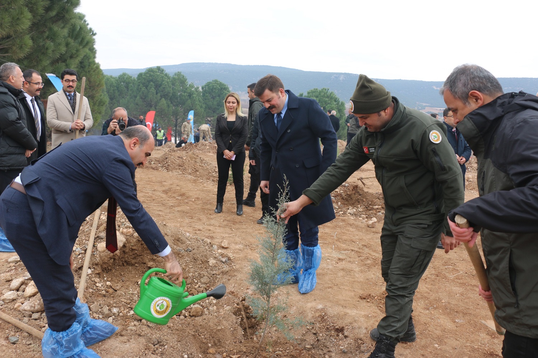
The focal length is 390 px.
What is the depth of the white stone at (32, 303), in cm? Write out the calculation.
Edges: (19, 308), (44, 308)
Physical size ≈ 20.4 cm
Size in the image = 44 − 19 = 25 px
Depth = focal length × physical size ÷ size in the image = 390 × 20.4 ÷ 25 = 318.2 cm
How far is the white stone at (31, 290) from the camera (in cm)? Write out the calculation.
Edges: (31, 280), (31, 296)
Physical size ≈ 14.2 cm
Size in the image = 296 − 280 = 16 px
Depth = focal length × physical size ÷ size in the image = 390 × 14.2 ÷ 16 = 346.1 cm
